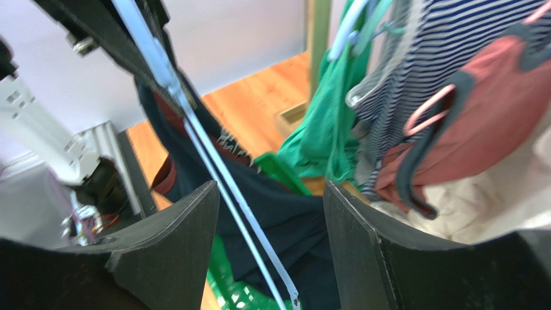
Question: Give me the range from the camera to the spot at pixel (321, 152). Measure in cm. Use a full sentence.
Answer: The depth of the spot at pixel (321, 152) is 48.5 cm.

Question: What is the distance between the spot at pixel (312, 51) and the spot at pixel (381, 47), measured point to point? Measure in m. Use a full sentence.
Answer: The segment joining the spot at pixel (312, 51) and the spot at pixel (381, 47) has a length of 0.275 m.

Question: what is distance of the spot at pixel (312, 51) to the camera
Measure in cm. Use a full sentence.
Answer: The distance from the camera to the spot at pixel (312, 51) is 61.1 cm.

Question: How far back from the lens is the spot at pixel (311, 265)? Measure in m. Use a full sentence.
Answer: Measured from the camera, the spot at pixel (311, 265) is 0.440 m away.

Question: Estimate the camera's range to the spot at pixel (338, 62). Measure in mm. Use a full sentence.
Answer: The distance between the lens and the spot at pixel (338, 62) is 350 mm.

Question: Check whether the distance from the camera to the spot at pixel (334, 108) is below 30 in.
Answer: yes

